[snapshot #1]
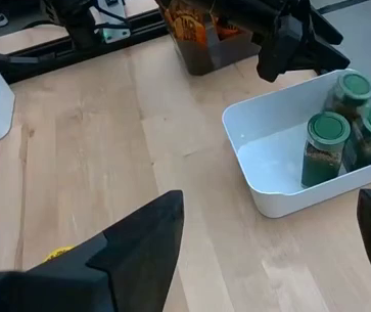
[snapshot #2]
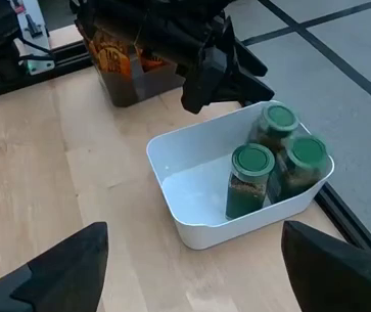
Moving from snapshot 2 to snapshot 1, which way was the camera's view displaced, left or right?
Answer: Left
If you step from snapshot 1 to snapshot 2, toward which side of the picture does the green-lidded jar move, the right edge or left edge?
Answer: Left edge
